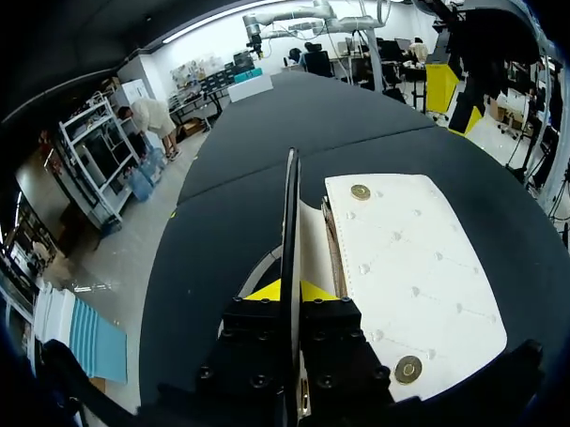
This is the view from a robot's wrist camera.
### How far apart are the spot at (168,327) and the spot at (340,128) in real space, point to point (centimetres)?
53.7 cm.

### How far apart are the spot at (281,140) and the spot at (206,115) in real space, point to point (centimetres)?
518.1 cm.

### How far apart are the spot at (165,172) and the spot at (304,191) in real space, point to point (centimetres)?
357.8 cm.

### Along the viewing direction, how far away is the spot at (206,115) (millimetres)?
4560 mm.

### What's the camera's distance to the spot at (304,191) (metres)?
0.317 m.

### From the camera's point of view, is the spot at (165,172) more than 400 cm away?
No.

